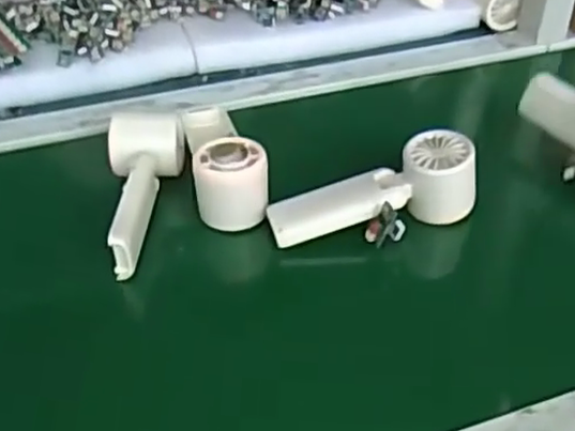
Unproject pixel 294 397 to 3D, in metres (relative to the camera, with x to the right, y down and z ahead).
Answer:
(0.007, 0.154, 0.606)

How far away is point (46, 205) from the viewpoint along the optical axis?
26.88 inches

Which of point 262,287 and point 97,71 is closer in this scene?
point 262,287

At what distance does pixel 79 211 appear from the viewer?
27.50 inches

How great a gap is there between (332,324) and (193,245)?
0.468ft

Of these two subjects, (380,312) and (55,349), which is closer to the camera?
(380,312)

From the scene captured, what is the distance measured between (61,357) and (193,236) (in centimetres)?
22.2

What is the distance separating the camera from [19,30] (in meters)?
0.724

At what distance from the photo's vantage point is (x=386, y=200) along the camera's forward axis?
20.87 inches

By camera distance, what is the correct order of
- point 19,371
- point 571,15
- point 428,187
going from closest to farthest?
point 428,187 < point 19,371 < point 571,15

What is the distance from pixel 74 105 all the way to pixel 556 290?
484 mm

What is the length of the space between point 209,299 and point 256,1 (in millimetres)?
345

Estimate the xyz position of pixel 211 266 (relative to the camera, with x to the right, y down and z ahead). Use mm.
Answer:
(-62, 42, 587)

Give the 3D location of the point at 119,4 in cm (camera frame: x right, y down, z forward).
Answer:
(-17.0, -21.4, 73.8)

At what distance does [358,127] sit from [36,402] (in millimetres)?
479

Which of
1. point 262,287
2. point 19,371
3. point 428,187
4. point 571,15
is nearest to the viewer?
point 428,187

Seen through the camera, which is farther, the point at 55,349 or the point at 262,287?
the point at 55,349

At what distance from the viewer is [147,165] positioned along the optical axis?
21.90 inches

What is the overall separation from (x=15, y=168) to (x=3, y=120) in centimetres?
4.8

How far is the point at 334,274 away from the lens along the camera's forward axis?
63.5cm

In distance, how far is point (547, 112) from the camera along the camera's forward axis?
599 mm

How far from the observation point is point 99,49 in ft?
2.327

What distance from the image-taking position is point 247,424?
593 mm
